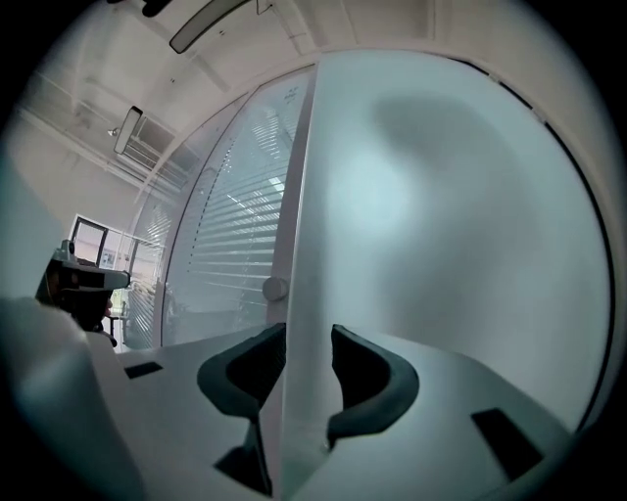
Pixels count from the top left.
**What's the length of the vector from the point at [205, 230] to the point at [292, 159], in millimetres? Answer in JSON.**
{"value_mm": 270}

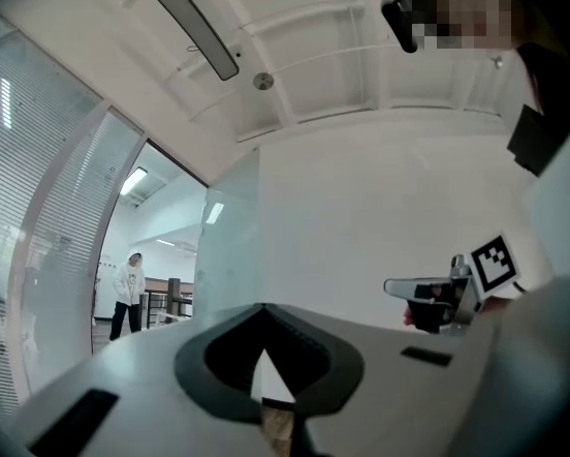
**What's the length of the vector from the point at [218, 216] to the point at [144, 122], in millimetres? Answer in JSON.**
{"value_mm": 1121}

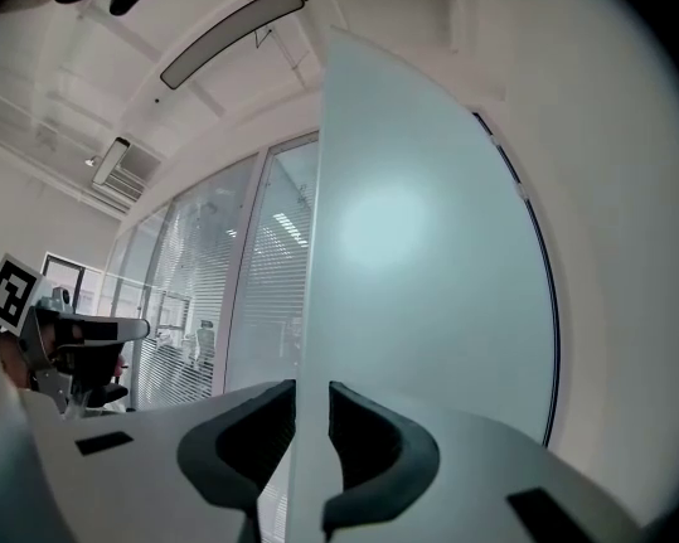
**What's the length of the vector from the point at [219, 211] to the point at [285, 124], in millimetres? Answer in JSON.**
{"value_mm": 812}

